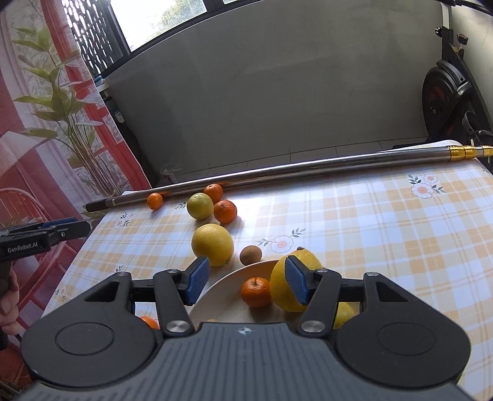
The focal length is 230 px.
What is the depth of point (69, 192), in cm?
72.7
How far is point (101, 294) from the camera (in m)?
0.07
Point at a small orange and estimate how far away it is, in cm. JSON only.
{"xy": [254, 293], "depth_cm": 23.3}
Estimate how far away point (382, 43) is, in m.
0.86
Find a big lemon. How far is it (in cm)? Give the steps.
Position in the image: (211, 240)
Endpoints: (195, 231), (231, 256)
Size in pixels = √((231 − 195)² + (256 − 231)²) = 44 px
Actual size ≈ 5.9 cm
Depth = focal length × actual size ÷ size in pixels = 230 × 5.9 ÷ 44 = 30.8 cm
